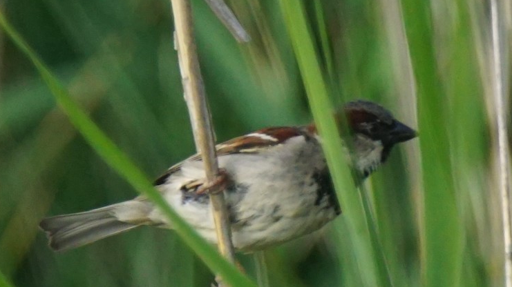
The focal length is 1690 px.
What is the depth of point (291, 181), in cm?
63.9
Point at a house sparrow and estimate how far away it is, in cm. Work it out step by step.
Position in the image: (249, 183)
Edge pixels: (50, 243), (414, 133)
Size in pixels = √((414 - 50)² + (243 - 133)²) = 380 px
Real size ≈ 14.5 cm
Distance = focal length · real size / size in pixels = 1690 · 14.5 / 380 = 64.5 cm
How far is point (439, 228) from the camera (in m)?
0.430
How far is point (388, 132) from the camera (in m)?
0.651
